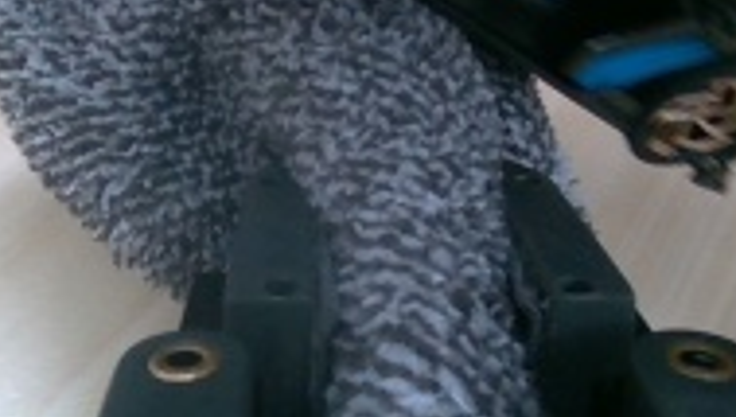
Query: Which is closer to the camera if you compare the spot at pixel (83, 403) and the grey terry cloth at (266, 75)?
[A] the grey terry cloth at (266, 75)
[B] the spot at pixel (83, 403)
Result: A
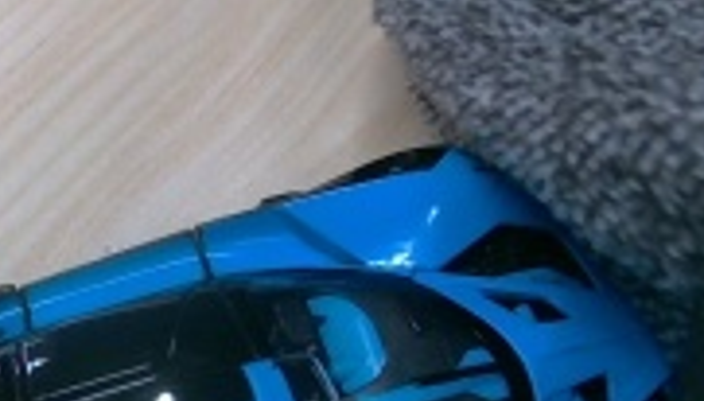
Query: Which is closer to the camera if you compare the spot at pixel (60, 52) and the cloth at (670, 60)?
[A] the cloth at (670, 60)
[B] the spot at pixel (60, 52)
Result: A
